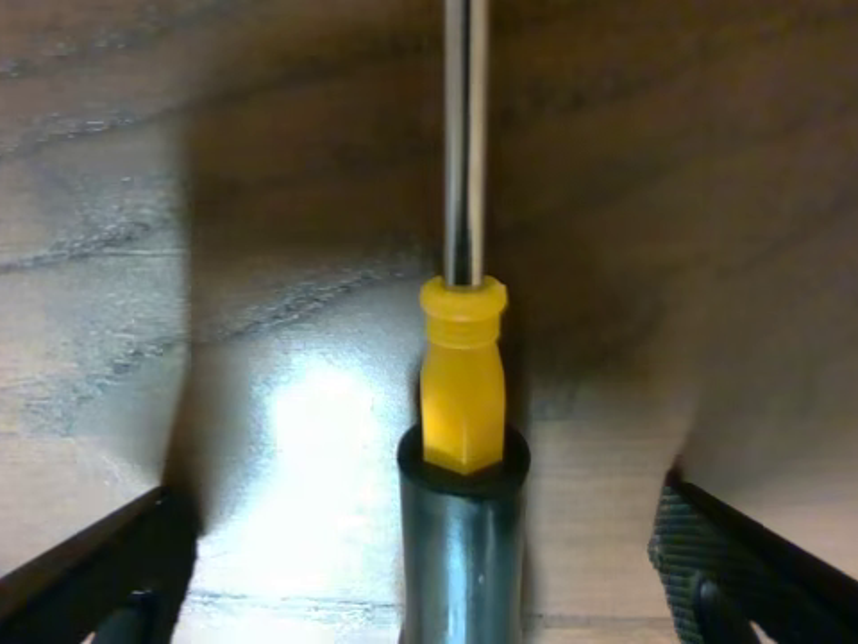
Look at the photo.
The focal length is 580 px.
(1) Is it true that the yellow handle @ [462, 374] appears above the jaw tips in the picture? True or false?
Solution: True.
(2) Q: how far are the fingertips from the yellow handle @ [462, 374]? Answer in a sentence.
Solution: The yellow handle @ [462, 374] sits 1.5 inches from the gripper's fingertips.
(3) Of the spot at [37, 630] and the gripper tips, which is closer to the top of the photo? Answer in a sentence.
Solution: The gripper tips are closer to the top edge than the spot at [37, 630].
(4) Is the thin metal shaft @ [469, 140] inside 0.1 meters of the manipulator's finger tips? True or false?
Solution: True.
